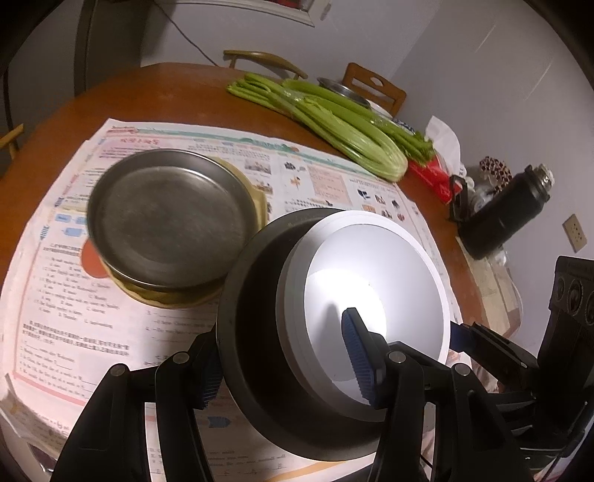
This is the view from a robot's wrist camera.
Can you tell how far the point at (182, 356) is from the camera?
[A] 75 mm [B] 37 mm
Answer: [A]
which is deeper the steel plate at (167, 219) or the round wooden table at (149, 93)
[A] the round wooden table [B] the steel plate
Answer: [A]
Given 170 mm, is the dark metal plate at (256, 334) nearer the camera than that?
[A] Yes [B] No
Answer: [A]
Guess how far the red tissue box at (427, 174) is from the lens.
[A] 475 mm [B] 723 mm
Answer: [A]
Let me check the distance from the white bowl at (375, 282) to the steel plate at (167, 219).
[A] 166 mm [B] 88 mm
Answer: [A]
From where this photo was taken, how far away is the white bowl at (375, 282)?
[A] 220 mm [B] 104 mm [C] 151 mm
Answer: [C]
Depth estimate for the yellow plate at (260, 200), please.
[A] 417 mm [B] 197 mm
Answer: [B]
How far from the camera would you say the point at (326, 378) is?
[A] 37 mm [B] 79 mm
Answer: [B]
